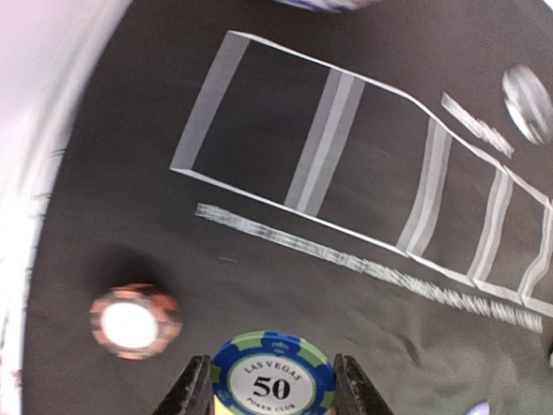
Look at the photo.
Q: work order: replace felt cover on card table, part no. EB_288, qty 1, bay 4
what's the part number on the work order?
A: EB_288
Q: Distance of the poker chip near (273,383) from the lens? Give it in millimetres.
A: 81 mm
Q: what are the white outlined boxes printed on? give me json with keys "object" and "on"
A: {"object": "white outlined boxes", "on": "dark surface"}
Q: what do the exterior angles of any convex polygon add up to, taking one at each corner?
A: they always add up to 360 degrees.
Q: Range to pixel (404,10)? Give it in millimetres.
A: 194 mm
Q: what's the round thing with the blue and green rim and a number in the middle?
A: it's a poker chip marked 50.
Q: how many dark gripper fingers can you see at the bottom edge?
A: two
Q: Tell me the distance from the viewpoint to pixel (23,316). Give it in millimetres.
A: 161 mm
